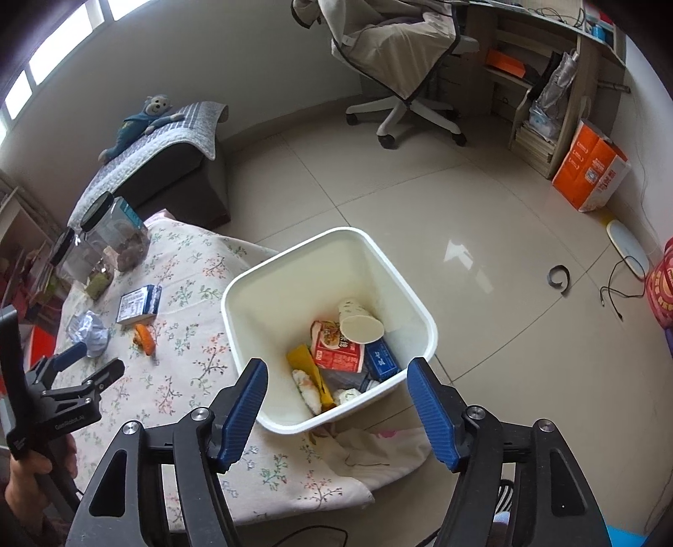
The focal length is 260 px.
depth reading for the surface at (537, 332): 48.7 centimetres
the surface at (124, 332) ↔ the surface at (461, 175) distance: 106.1 centimetres
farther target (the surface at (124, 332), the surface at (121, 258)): the surface at (121, 258)
